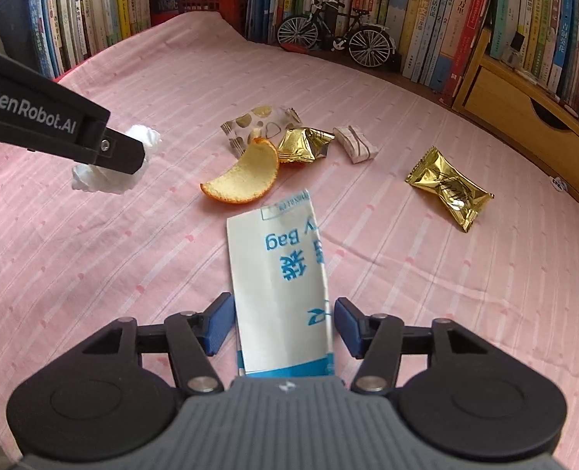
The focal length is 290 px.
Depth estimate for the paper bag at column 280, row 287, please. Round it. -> 16 centimeters
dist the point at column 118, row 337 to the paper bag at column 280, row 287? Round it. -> 10 centimeters
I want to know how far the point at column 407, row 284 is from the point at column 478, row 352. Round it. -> 11 centimeters
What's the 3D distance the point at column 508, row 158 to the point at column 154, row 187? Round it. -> 39 centimeters
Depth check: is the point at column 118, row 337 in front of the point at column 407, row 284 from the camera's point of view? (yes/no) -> Yes
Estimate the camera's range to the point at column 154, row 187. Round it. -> 21 centimeters
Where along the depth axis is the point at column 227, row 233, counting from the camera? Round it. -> 19 centimeters
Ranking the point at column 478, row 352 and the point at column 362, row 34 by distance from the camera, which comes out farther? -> The point at column 362, row 34
